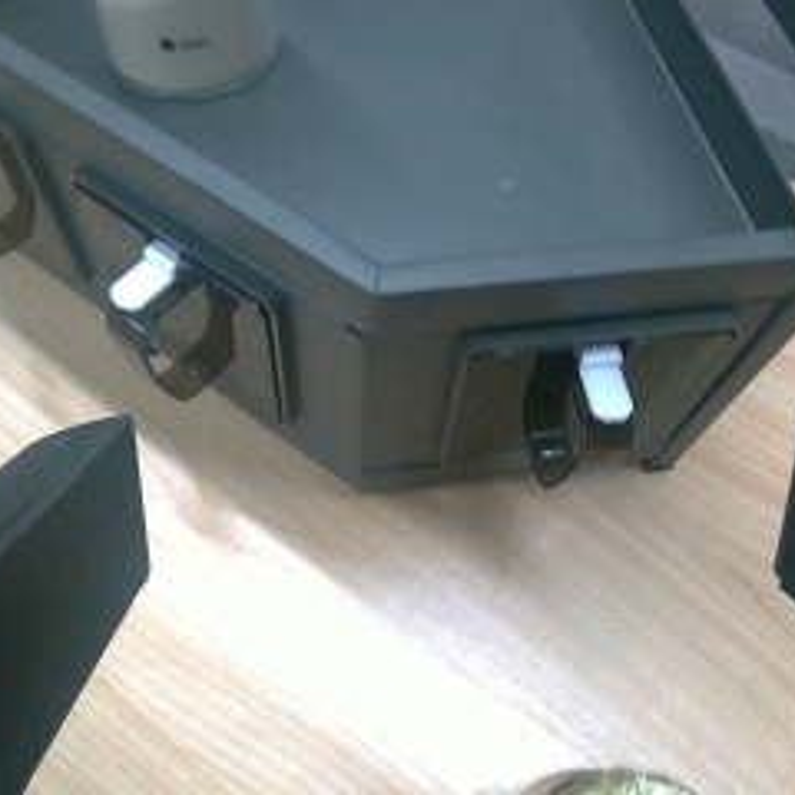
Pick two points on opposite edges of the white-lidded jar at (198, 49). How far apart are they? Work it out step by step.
True size ~ 4.8 cm
Edge pixels: (110, 49), (276, 49)
Size in pixels = 276 - 110 = 166 px
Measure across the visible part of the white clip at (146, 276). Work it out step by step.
True size ~ 2.2 cm
Edge pixels: (117, 306), (173, 250)
Size in pixels = sqrt((173 - 117)**2 + (306 - 250)**2) = 79 px
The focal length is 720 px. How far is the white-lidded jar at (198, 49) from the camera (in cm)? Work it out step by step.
Depth = focal length * true size / size in pixels = 720 * 4.8 / 166 = 20.8 cm
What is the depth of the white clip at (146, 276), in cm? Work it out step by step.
Depth = focal length * true size / size in pixels = 720 * 2.2 / 79 = 20.1 cm
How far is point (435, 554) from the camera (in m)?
0.271
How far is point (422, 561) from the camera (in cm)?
26.9
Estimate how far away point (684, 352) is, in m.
0.204
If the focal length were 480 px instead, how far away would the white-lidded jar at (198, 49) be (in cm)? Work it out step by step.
Depth = focal length * true size / size in pixels = 480 * 4.8 / 166 = 13.9 cm
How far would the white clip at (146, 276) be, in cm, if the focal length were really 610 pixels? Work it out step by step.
Depth = focal length * true size / size in pixels = 610 * 2.2 / 79 = 17.0 cm
